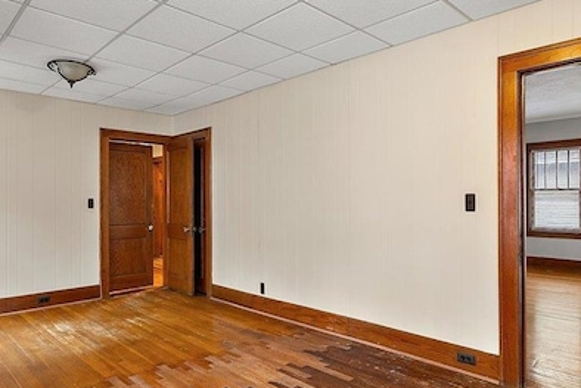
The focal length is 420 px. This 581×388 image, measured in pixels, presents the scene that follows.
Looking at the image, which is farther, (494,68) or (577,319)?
(577,319)

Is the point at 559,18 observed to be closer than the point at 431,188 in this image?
Yes

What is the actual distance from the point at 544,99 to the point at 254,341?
5.57 metres

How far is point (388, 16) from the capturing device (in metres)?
3.10

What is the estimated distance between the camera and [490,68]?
3.14 meters

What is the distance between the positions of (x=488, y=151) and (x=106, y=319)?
4.20 meters

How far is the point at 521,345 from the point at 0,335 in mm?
4616

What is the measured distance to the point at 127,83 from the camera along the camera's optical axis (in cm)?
467

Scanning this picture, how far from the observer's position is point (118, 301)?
17.9 feet

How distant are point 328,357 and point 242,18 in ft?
9.10

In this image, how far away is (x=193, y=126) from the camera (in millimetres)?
6018

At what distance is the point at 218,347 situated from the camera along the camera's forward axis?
3.74 m

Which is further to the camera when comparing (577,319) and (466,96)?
(577,319)

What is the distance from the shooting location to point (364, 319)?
3.88 m

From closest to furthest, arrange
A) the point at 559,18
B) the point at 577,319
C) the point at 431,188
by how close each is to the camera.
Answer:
the point at 559,18, the point at 431,188, the point at 577,319

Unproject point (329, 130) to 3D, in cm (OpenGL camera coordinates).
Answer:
(39, 64, -424)

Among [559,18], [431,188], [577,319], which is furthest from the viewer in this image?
[577,319]

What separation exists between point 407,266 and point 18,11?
3.53 meters

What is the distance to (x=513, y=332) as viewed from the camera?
9.80ft

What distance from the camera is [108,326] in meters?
4.34

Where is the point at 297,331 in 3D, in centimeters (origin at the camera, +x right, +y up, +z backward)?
(6, -138, -422)

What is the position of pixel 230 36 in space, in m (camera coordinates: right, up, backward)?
(-0.49, 1.28, -3.39)

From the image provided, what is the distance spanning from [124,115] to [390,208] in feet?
13.6
